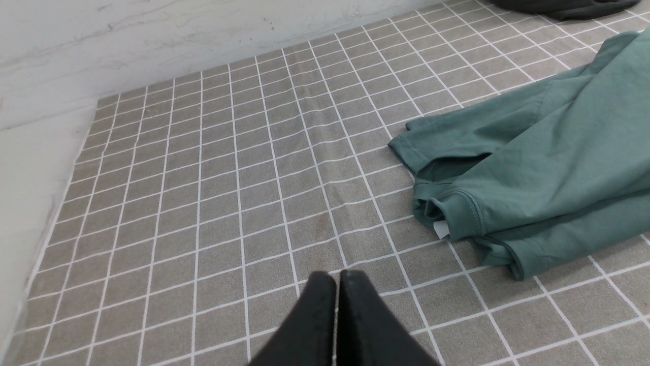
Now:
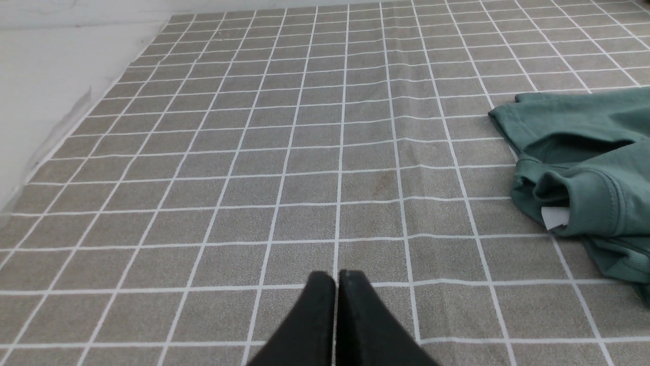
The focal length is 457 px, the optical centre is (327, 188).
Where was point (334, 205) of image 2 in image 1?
[287, 254]
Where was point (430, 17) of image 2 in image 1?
[327, 57]
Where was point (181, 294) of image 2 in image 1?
[189, 359]
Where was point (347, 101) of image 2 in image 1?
[277, 156]
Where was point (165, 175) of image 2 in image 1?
[144, 262]
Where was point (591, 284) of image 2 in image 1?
[478, 271]
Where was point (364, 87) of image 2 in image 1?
[287, 140]
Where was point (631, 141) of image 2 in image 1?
[489, 153]
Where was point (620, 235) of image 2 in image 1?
[486, 234]
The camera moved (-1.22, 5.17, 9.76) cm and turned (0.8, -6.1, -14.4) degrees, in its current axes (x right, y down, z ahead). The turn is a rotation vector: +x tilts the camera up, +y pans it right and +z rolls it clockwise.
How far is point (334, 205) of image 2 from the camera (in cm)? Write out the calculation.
In image 1: (287, 254)
Lens distortion: small
Corrected for the turn = (287, 254) rotated by (-0.8, 6.1, 14.4) degrees = (319, 254)
Shift in y = 254 - 205 = 49 px
Pixels from centre = 254 - 188 = 66 px
Depth = (focal length · move down - pixels from centre · move ahead) / shift = (457 · 5.17 - 66 · 9.76) / 49 = (2362.69 - 644.16) / 49 = 1718.53 / 49 = 35.1 cm
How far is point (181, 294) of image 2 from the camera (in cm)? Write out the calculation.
In image 1: (189, 359)
Lens distortion: small
Corrected for the turn = (189, 359) rotated by (-0.8, 6.1, 14.4) degrees = (202, 328)
Shift in y = 328 - 294 = 34 px
Pixels from centre = 328 - 188 = 140 px
Depth = (focal length · move down - pixels from centre · move ahead) / shift = (457 · 5.17 - 140 · 9.76) / 34 = (2362.69 - 1366.4) / 34 = 996.29 / 34 = 29.3 cm
